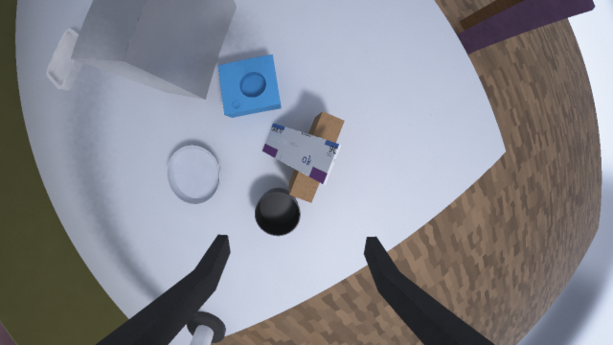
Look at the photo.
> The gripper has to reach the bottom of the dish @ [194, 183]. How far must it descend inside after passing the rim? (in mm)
15mm
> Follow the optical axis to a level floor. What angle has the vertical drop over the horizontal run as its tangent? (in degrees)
81 deg
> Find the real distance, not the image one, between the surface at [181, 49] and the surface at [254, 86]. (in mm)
132mm
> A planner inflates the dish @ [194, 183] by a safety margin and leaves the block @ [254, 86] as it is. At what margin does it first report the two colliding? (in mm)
65mm
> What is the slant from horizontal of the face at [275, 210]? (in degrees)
0 deg
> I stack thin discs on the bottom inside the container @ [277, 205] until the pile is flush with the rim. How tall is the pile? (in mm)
43mm
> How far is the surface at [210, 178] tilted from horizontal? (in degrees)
0 deg
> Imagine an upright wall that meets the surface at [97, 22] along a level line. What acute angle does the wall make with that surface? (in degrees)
90 deg
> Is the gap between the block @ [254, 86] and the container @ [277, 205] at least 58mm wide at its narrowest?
yes
